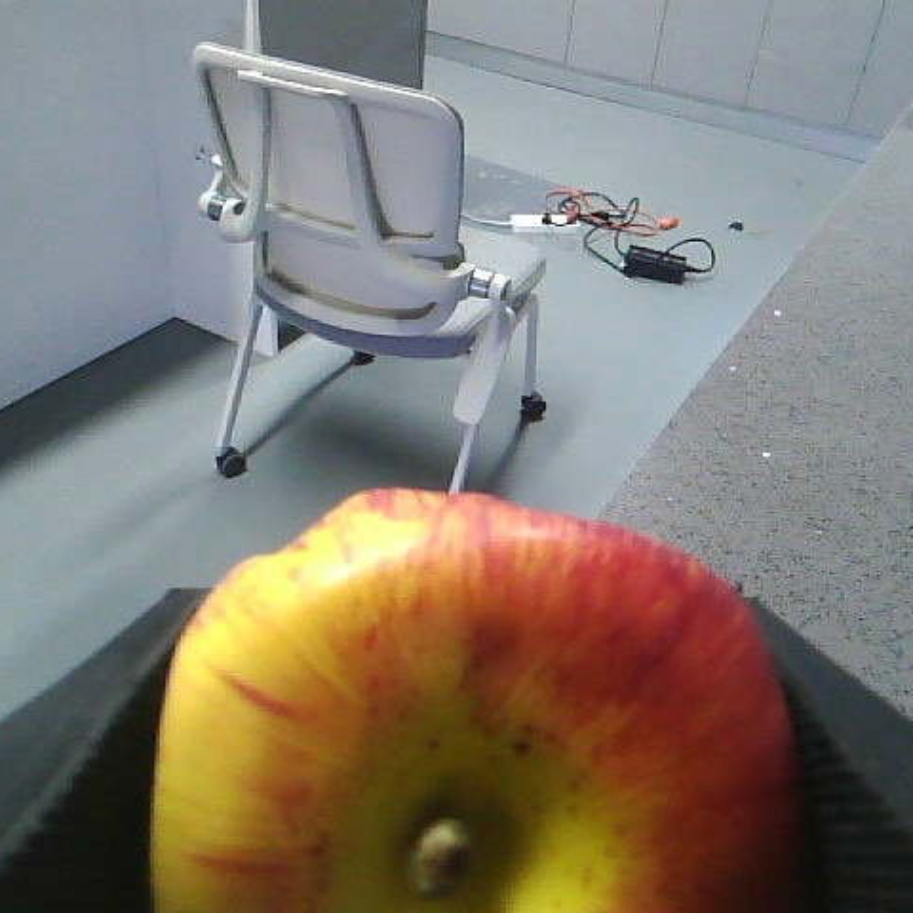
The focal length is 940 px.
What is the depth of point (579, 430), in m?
2.093
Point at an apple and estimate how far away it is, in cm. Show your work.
Location: (459, 702)
Opposite edges: (166, 701), (782, 701)
Span in the image = 782 − 166 = 616 px
Physical span ≈ 6.0 cm
Distance from the camera = focal length × physical span / span in the image = 940 × 6.0 / 616 = 9.2 cm
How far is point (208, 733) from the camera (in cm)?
8.7
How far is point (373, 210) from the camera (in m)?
1.378
